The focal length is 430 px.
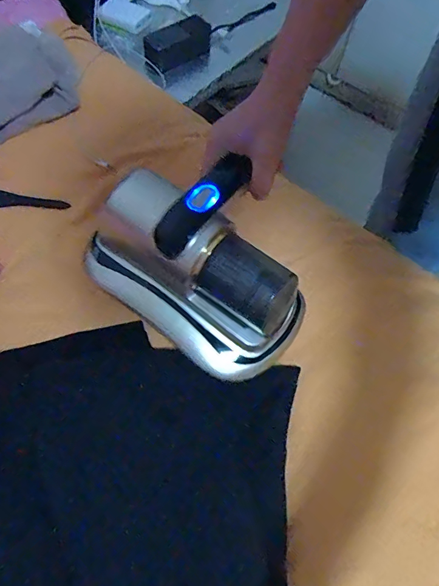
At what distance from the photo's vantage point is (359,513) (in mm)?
422

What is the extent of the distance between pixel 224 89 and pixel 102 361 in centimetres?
62.5

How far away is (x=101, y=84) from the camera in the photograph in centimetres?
66.7

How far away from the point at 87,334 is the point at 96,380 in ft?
0.164

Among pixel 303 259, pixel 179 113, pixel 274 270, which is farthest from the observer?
pixel 179 113

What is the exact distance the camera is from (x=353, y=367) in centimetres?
47.3

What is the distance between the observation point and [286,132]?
41.5 cm

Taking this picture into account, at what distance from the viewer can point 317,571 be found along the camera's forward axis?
39.8 centimetres

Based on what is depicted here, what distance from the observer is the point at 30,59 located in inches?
24.38

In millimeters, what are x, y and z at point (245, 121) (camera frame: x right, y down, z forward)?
(25, -165, 400)

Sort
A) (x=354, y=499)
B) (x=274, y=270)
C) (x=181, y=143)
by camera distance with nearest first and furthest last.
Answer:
(x=274, y=270) < (x=354, y=499) < (x=181, y=143)

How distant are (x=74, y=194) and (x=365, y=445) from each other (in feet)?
1.480

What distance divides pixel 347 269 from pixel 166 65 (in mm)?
560

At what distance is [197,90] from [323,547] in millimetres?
737

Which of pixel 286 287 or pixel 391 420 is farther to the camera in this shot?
pixel 391 420

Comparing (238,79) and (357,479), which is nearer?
(357,479)

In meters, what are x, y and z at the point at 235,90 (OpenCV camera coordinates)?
(0.033, -0.415, 0.844)

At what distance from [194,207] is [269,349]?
0.147 m

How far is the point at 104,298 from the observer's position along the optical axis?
1.772 feet

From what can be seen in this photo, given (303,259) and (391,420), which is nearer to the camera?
(391,420)

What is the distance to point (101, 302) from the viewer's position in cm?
53.7

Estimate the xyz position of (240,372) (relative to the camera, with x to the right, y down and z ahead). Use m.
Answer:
(0.018, 0.072, 0.400)

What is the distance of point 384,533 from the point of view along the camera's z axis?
1.372 feet
